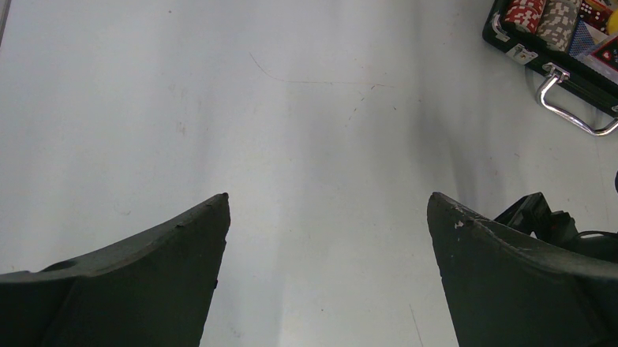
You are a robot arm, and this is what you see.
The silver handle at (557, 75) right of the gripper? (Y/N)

Y

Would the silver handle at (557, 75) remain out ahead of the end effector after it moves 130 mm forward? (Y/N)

Y

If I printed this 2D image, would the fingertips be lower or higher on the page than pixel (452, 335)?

higher

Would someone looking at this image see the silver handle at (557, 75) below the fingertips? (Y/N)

N

